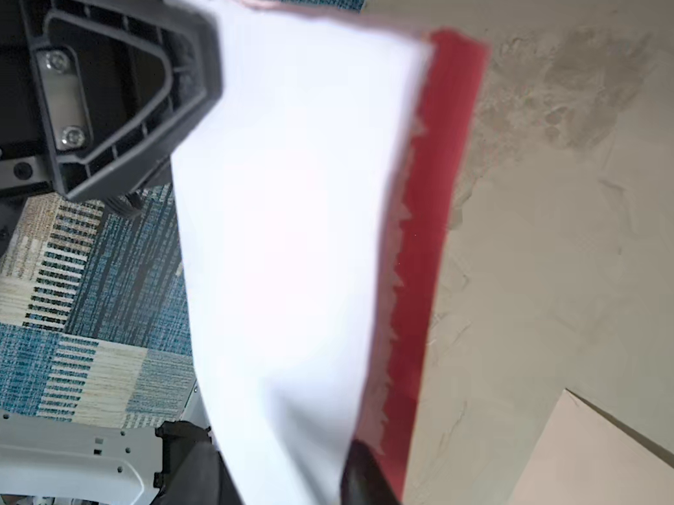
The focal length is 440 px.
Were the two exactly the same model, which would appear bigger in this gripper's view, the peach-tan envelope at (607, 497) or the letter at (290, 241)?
the letter

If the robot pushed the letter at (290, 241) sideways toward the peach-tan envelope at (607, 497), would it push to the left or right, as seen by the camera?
right

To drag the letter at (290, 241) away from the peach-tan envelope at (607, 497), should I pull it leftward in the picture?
yes

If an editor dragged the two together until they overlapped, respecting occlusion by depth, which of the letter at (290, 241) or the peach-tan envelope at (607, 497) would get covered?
the peach-tan envelope

